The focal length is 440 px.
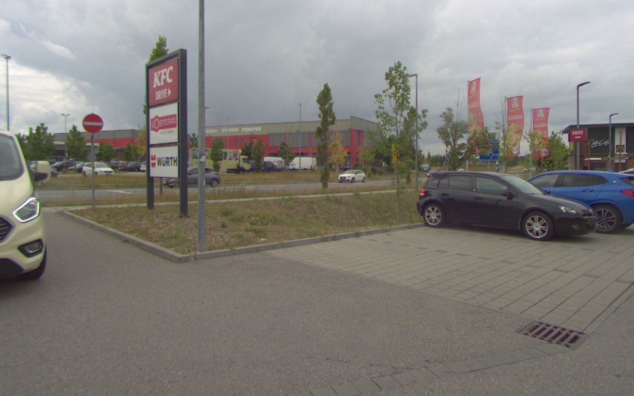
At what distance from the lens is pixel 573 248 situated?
8.67 meters

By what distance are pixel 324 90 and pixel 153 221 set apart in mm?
18198

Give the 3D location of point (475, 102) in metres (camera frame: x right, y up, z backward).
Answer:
(8.59, 4.96, -23.85)

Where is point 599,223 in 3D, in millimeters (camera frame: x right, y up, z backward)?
(6305, -548, -10068)

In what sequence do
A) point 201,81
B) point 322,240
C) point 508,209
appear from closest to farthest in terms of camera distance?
1. point 201,81
2. point 322,240
3. point 508,209

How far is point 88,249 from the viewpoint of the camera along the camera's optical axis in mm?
7576

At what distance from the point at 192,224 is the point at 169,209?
9.94 feet

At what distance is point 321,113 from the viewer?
27.6 meters

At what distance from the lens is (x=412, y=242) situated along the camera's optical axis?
8.93 m

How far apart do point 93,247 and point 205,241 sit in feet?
6.44

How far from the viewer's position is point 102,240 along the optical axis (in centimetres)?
837

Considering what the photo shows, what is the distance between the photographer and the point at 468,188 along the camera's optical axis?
1097cm

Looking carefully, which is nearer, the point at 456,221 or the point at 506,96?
the point at 456,221

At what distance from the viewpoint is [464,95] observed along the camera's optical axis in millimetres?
21500

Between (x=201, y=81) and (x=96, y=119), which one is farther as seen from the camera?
(x=96, y=119)

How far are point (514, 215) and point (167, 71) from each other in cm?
977

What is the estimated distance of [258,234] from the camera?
9.42 meters

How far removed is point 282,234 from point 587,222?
644 cm

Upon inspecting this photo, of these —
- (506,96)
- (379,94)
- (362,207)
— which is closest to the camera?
(379,94)

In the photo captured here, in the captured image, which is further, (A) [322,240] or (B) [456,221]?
(B) [456,221]

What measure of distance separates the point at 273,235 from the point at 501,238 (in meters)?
4.88

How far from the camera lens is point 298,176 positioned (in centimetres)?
5516

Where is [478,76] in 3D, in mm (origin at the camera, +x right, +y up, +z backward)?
(8689, 6291, -23576)
